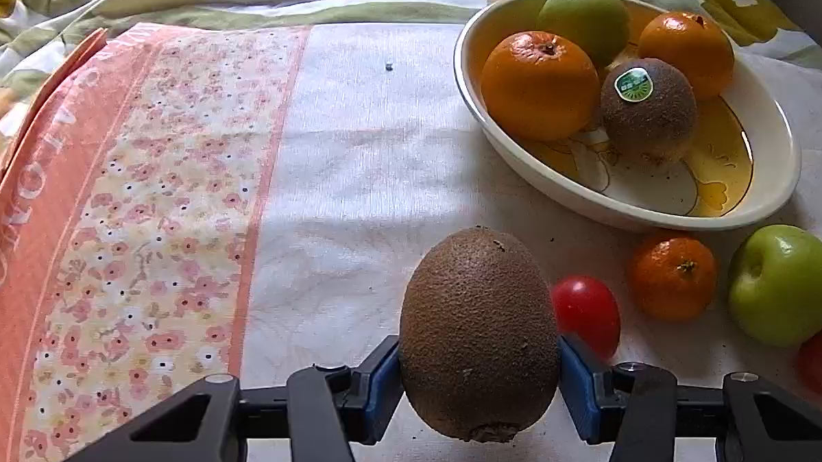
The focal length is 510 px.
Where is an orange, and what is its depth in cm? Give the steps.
Pixel: (538, 83)
Opposite edges: (480, 78), (599, 93)
Apparent size = √((599 − 480)² + (93 − 78)²) = 120 px
Actual size ≈ 5.9 cm
Distance = focal length × actual size ÷ apparent size = 510 × 5.9 ÷ 120 = 25.1 cm
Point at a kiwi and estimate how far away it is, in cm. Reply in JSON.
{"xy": [477, 319], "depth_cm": 12.7}
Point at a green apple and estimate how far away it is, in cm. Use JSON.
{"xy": [786, 275], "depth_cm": 18.4}
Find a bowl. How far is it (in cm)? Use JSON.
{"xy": [740, 167], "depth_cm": 27.3}
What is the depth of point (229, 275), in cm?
20.2
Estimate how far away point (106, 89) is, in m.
0.263
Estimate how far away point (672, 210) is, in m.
0.245
